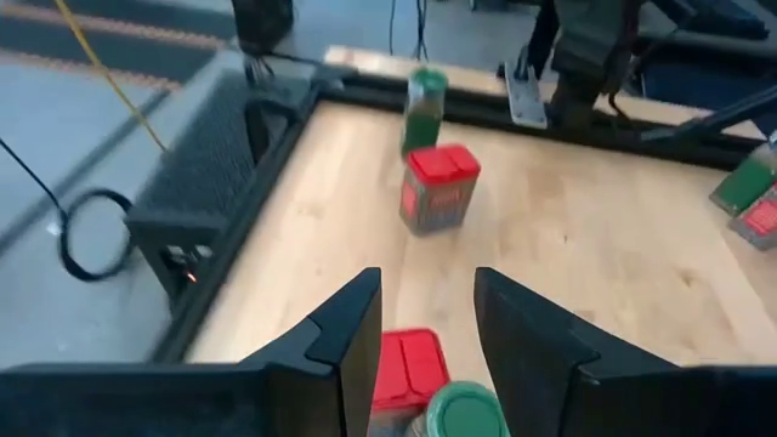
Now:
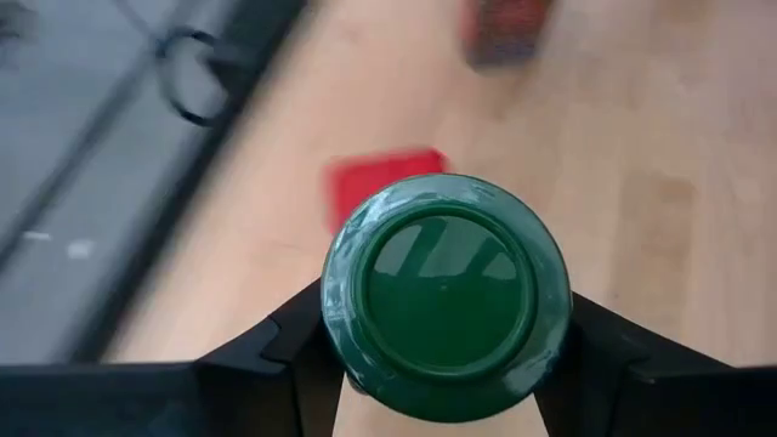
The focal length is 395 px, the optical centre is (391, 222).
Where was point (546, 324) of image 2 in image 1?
on the gripper
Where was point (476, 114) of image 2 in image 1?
[426, 272]
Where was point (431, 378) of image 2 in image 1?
moved
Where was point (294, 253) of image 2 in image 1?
hidden
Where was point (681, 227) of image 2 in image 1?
hidden
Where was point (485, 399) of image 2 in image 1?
moved
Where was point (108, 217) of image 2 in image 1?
out of view
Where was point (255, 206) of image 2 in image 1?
hidden
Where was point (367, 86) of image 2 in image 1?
[332, 254]
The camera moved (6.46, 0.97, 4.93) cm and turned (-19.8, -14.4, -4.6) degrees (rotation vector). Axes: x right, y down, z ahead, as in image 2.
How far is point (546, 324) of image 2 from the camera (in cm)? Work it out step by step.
Match in image 1: it moves with the camera, so can't triangulate
Depth ≈ 7.2 cm
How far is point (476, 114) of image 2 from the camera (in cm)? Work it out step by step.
Match in image 1: (426, 272)
Lens distortion: small
Without the rotation = (426, 272) rotated by (19.8, 14.4, 4.6) degrees = (534, 139)
Disparity in x = 534 - 476 = 58 px
Pixels from centre = 534 - 391 = 143 px
Depth = (focal length · move right - pixels from centre · move ahead) / disparity = (395 · 6.46 - 143 · 4.93) / 58 = (2551.7 - 704.99) / 58 = 1846.71 / 58 = 31.8 cm
